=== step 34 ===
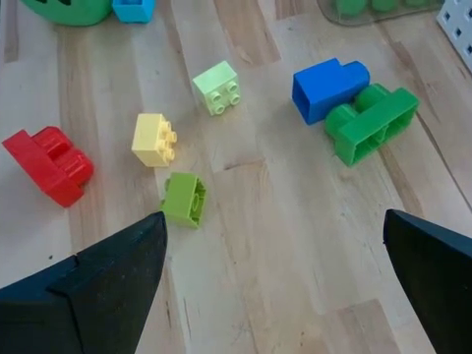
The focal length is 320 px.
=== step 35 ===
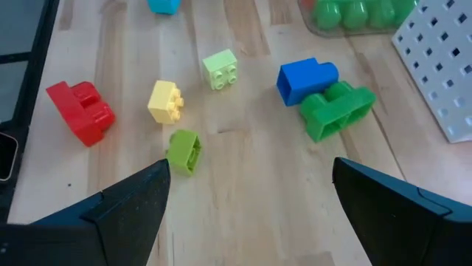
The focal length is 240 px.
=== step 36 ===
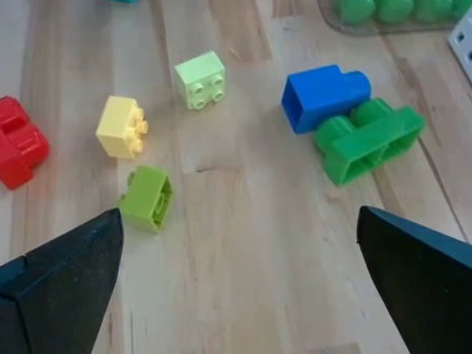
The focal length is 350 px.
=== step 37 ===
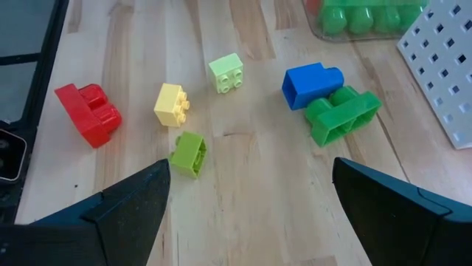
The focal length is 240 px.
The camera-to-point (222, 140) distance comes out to 24.6 cm.
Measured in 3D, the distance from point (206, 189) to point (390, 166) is 17.9 cm.
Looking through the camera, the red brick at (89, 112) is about 22.7 cm away.
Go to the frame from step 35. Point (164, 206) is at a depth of 9.9 cm.
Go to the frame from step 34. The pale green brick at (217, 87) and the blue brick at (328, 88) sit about 8.6 cm from each other.
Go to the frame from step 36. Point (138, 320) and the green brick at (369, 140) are 18.0 cm apart.
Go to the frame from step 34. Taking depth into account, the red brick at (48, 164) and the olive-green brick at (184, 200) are 11.1 cm apart.
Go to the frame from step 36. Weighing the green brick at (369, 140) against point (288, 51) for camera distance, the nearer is the green brick at (369, 140).
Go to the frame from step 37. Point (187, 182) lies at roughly 22.8 cm from the camera.
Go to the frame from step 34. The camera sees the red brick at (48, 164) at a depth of 24.6 cm.
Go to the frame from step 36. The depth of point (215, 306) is 21.0 cm.
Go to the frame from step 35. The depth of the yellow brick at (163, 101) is 22.7 cm.
